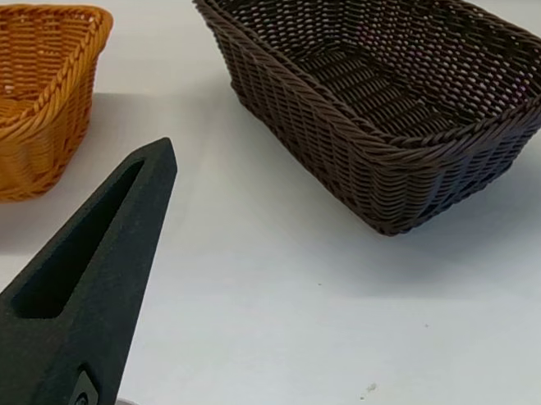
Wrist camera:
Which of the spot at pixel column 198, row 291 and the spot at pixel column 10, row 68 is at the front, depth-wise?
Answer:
The spot at pixel column 198, row 291.
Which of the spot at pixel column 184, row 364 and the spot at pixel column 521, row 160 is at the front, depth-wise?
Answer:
The spot at pixel column 184, row 364.
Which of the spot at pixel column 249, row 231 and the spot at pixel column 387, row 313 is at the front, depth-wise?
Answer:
The spot at pixel column 387, row 313.
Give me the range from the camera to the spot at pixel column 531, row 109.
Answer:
0.314 m.
